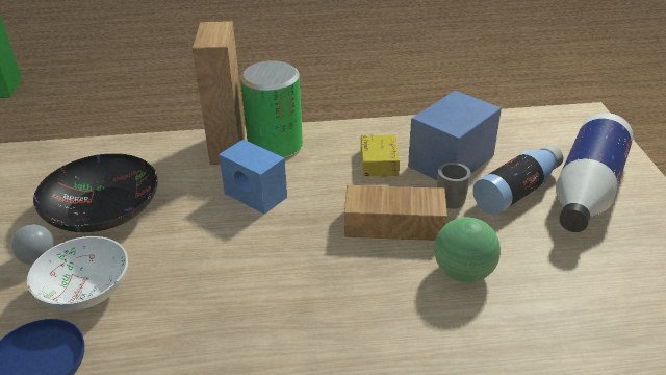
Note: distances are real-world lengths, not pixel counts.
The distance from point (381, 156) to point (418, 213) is 131 mm.
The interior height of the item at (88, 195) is 30 mm.
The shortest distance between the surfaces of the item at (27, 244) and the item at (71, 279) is 17 mm.
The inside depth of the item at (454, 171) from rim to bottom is 39 mm.
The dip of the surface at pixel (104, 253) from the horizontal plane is 53 degrees.
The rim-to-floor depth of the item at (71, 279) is 31 mm.
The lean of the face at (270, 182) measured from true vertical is 0 degrees.
